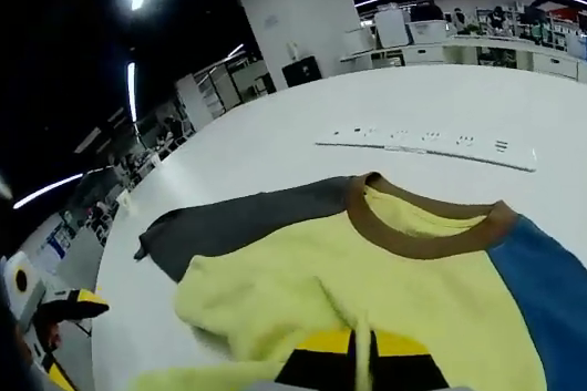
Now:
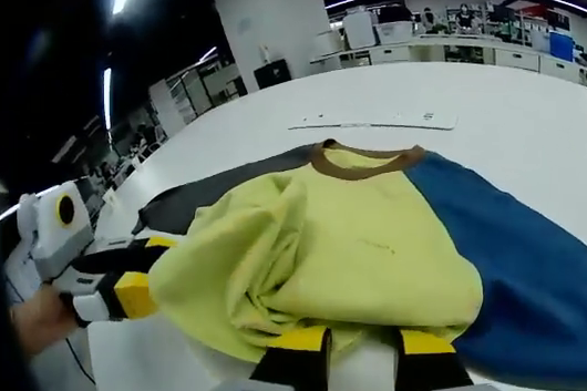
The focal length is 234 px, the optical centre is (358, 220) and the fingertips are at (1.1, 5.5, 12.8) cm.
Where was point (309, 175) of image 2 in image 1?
[345, 236]
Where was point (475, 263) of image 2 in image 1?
out of view
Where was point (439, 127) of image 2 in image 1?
[517, 166]
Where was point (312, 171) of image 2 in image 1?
[350, 228]
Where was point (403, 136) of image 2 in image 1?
[471, 175]
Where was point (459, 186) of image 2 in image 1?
[557, 283]
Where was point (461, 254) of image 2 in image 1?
out of view
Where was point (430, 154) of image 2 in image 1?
[522, 221]
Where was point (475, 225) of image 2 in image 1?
[572, 353]
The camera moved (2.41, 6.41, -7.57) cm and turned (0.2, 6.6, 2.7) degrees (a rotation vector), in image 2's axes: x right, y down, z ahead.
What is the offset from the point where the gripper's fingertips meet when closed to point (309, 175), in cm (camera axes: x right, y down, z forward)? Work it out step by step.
Same point in image 1: (345, 236)
Lens distortion: small
With the camera's turn undone = (345, 236) rotated by (-0.2, -6.6, -2.7) degrees = (318, 238)
Disparity in y = 238 - 175 = 63 px
Pixels from centre = 238 - 220 = 18 px
Depth = (focal length * move down - pixels from centre * move ahead) / disparity = (234 * 6.41 - 18 * (-7.57)) / 63 = (1499.94 - (-136.26)) / 63 = 1636.2 / 63 = 26.0 cm
Right of the camera ~ -5.6 cm
Down from the camera ~ -5.2 cm
Offset = (right, down, depth) - fingertips = (-5.6, -5.2, 26.0) - (1.1, 5.5, 12.8) = (-6.7, -10.7, 13.2) cm
Between the fingers? no
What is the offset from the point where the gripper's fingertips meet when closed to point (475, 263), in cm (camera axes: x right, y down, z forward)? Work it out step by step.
Same point in image 1: out of view, so can't triangulate
Depth by eye ~ 13.4 cm
Right of the camera ~ 7.5 cm
Down from the camera ~ 2.7 cm
Offset = (right, down, depth) - fingertips = (7.5, 2.7, 13.4) - (1.1, 5.5, 12.8) = (6.4, -2.8, 0.6) cm
Between the fingers? no
